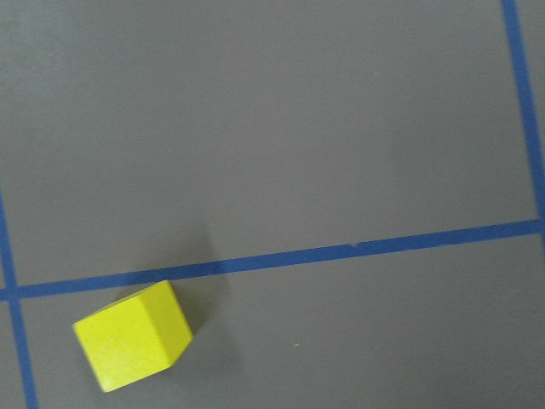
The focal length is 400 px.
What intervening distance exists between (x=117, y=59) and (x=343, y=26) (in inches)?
6.34

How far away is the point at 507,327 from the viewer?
0.870 ft

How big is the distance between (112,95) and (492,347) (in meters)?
0.319

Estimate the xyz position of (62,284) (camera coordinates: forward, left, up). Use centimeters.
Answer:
(29.9, 15.9, -5.9)

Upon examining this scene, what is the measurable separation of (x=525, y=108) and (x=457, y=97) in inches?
1.73

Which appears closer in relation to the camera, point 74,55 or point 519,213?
point 519,213

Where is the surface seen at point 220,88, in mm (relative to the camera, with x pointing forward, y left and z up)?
(278, 36, 83)

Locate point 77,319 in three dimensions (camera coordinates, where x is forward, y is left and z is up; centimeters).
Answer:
(30.0, 14.8, -8.6)

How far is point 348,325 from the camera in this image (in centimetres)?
27.7

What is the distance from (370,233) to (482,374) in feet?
0.403

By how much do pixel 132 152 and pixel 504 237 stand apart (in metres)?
0.264

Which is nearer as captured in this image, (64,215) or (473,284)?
(473,284)

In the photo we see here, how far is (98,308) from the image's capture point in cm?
29.7

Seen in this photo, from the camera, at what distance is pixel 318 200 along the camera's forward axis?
275 mm

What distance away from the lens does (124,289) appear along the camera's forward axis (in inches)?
11.55

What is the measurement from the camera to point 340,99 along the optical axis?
0.883ft

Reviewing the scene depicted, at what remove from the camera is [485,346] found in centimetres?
26.8

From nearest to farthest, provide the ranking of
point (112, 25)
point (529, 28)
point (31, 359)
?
point (529, 28) → point (112, 25) → point (31, 359)

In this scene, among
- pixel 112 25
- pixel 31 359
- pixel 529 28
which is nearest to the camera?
pixel 529 28

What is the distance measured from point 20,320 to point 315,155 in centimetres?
25.8

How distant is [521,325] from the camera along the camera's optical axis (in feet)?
0.867

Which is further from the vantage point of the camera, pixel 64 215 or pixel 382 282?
pixel 64 215

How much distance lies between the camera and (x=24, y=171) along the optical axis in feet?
0.976
